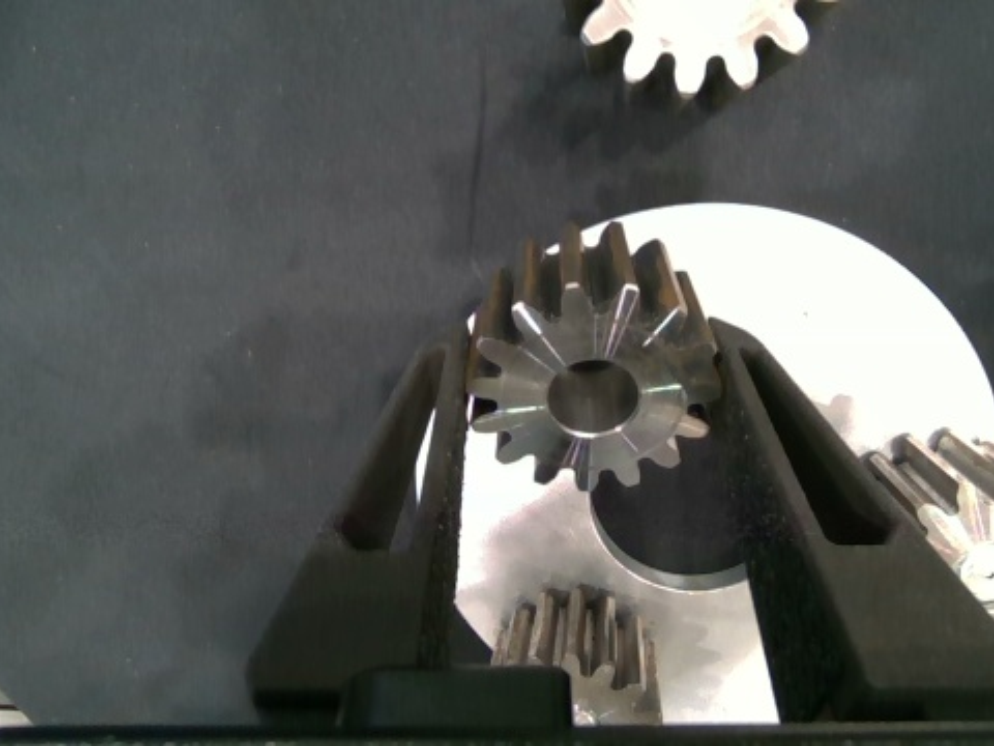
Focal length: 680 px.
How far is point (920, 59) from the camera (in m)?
0.137
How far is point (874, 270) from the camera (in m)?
0.144
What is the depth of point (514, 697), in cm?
6.0
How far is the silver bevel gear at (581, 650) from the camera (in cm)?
15.6
